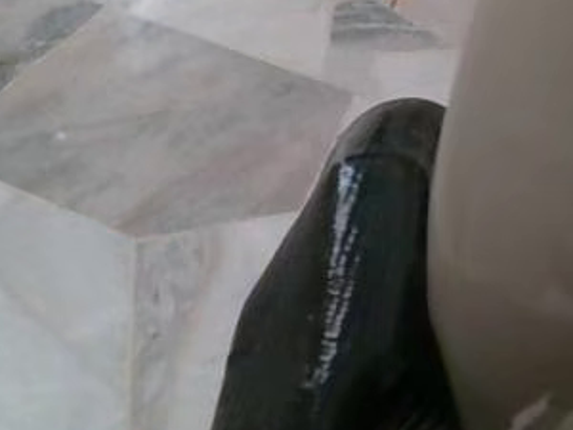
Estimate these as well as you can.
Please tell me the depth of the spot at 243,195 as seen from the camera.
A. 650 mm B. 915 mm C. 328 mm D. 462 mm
B
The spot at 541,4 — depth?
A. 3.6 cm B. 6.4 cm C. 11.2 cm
B
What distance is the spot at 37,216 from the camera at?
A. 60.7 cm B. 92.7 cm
B
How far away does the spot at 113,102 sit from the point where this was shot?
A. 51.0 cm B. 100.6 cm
B
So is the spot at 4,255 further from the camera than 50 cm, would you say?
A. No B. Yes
B
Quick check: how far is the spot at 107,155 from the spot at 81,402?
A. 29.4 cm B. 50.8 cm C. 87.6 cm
A
